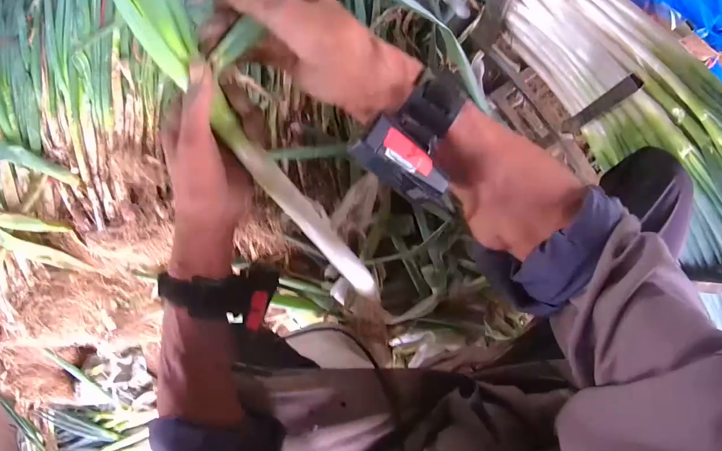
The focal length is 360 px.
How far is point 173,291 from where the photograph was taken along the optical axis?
263mm

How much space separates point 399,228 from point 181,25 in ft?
1.771

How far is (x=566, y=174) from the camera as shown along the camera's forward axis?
0.249 m

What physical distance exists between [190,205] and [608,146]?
678 mm

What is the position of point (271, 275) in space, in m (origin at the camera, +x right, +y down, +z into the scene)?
(-0.080, 0.045, 0.311)

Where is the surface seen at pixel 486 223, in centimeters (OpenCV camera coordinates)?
(10.4, -0.2, 28.1)

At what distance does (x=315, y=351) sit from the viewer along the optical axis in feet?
1.722

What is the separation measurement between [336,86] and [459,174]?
0.361ft

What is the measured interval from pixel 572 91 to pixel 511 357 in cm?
48.7

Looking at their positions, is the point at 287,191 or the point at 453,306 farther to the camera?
the point at 453,306

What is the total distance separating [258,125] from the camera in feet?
0.933

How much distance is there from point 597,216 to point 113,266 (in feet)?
2.635

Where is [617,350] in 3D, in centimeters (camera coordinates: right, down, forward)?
(17.7, 8.2, 18.5)

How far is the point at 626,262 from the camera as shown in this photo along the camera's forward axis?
205 millimetres

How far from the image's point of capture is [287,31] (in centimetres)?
22.0

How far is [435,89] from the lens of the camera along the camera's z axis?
225 millimetres

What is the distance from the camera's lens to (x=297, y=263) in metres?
0.728

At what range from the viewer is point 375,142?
0.710 ft

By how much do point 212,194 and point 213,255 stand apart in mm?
52
